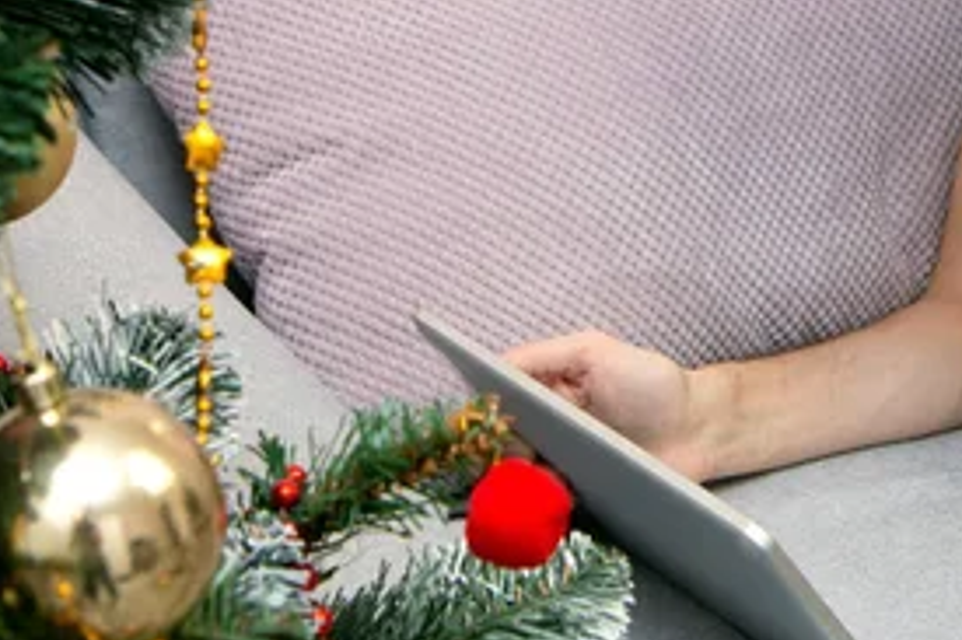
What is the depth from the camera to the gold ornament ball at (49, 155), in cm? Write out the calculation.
Edge pixels: (66, 96), (13, 222)
Actual size across the view ≈ 4.3 cm
Size in the image = √((66 − 13)² + (222 − 96)²) = 137 px
Focal length ≈ 2360 px
Depth = focal length × actual size / size in the image = 2360 × 4.3 / 137 = 74.1 cm
